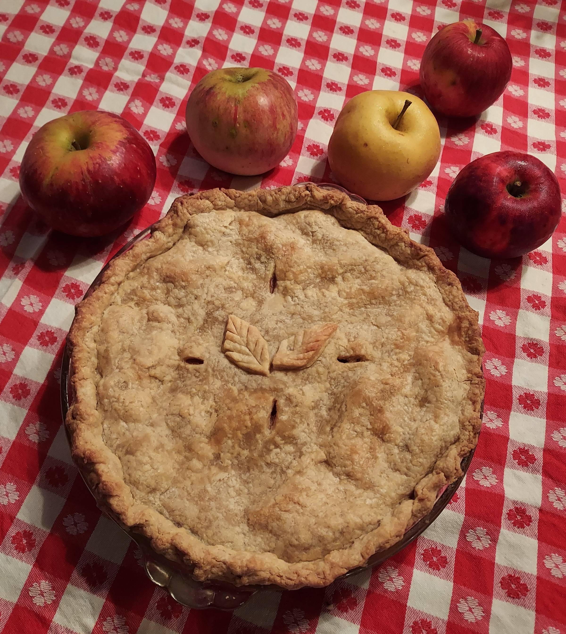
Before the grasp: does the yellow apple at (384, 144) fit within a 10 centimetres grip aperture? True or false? true
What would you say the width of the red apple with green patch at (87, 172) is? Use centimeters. I'd say 8.9 centimetres.
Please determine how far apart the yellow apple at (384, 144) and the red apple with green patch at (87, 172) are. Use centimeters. About 19.4 centimetres apart.
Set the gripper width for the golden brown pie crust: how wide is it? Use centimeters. My estimate is 23.4 centimetres.
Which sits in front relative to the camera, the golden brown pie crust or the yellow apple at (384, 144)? The golden brown pie crust, by the look of it.
